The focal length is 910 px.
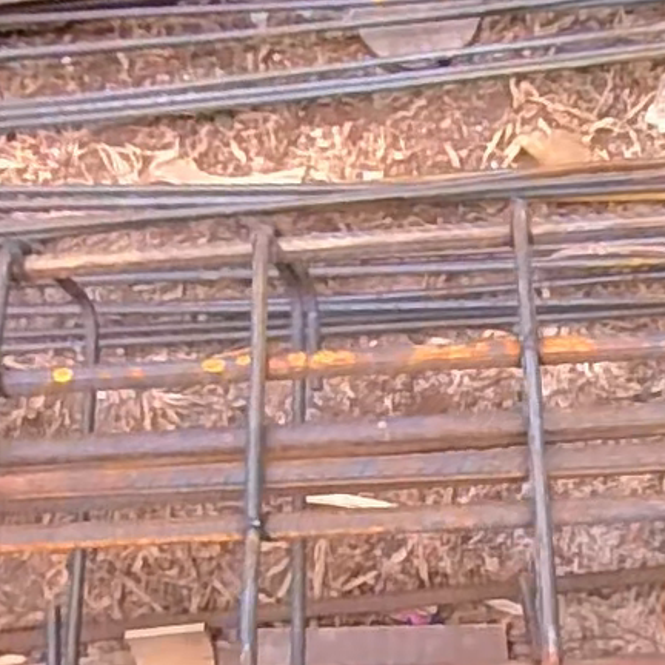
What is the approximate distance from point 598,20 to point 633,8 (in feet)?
0.100

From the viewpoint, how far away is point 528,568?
63.3 cm

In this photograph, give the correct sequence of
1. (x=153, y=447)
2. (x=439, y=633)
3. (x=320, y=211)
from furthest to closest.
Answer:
(x=320, y=211)
(x=439, y=633)
(x=153, y=447)

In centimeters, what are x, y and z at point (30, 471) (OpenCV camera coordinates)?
(-14.1, 6.6, 44.7)

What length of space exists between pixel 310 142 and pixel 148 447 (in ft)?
1.244

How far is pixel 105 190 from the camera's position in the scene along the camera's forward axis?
0.748 meters

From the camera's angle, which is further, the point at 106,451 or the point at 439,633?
the point at 439,633

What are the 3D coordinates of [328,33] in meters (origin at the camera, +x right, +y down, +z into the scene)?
(-0.001, -0.250, 0.782)

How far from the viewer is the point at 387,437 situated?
422 mm

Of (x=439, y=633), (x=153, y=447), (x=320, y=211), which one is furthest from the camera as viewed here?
(x=320, y=211)

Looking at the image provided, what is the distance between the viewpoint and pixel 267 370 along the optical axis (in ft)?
1.429

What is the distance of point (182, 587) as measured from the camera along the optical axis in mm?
673

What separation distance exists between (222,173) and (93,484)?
0.378 meters

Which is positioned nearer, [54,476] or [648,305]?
[54,476]

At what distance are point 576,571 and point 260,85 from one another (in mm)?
460

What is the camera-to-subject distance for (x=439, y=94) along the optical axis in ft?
2.482

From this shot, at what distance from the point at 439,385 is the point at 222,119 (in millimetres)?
290

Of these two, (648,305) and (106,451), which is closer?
(106,451)

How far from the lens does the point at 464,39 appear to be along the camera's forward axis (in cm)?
75.0

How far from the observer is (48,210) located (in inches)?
29.48

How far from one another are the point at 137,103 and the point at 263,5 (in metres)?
0.137

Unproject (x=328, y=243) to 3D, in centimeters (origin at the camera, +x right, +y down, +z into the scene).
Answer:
(-0.1, -4.4, 46.2)

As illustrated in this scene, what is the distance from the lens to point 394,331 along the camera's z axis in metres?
0.683
